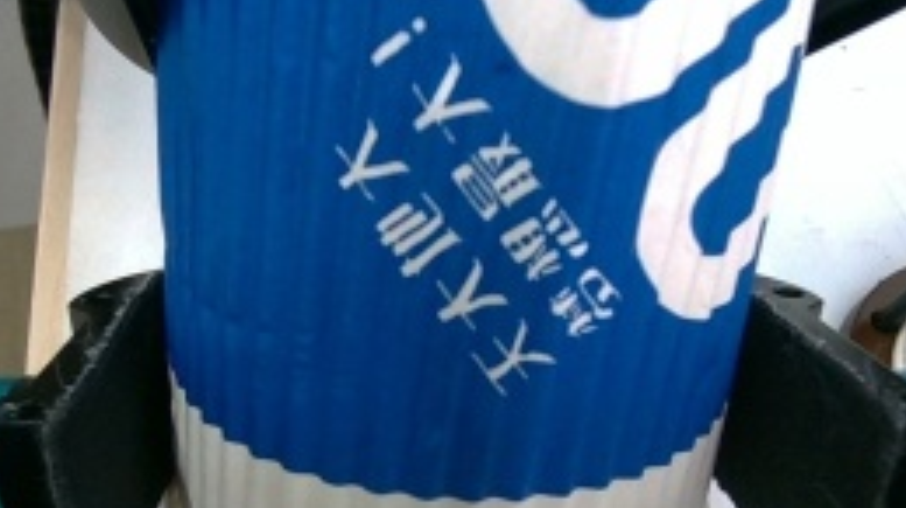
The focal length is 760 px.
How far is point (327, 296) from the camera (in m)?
0.073
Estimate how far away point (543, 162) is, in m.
0.066
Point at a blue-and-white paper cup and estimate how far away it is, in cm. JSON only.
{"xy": [473, 120], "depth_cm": 6.5}
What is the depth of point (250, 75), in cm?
6.7
